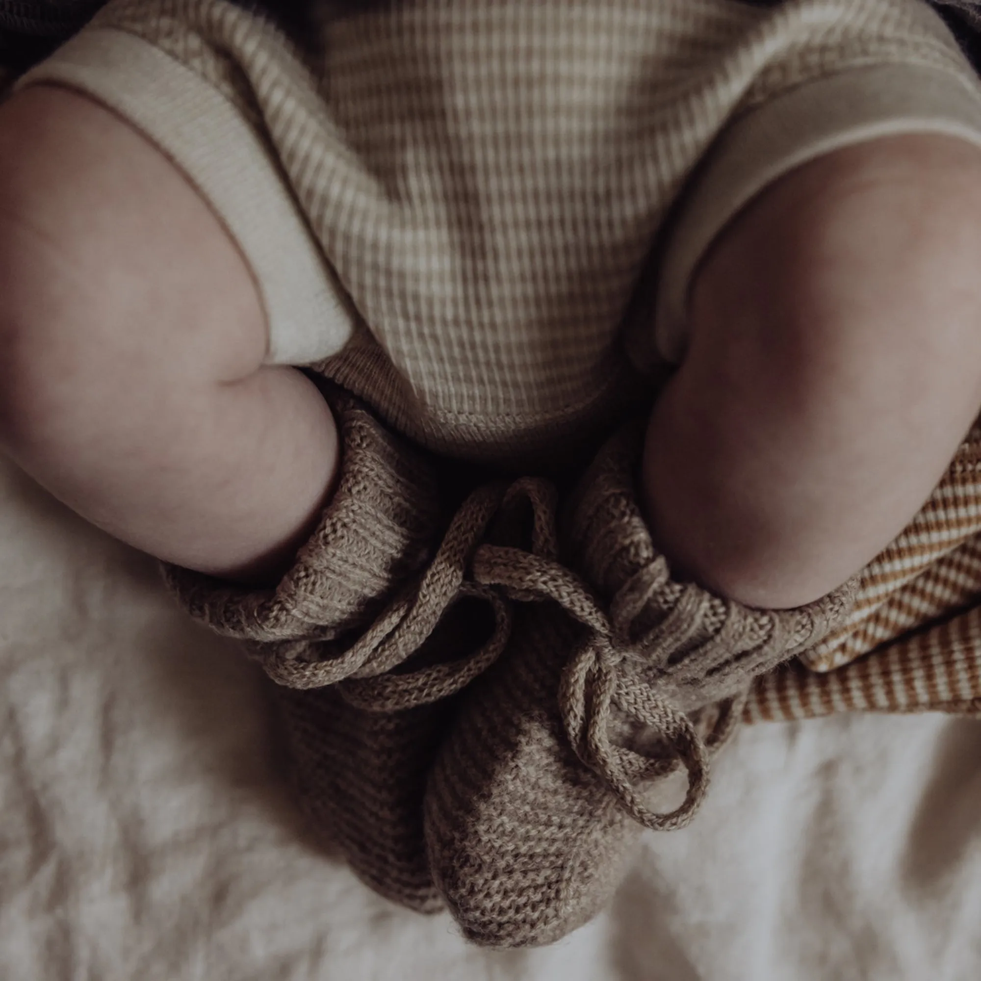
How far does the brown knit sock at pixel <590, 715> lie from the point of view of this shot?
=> The distance from the camera to the brown knit sock at pixel <590, 715> is 0.283 m.
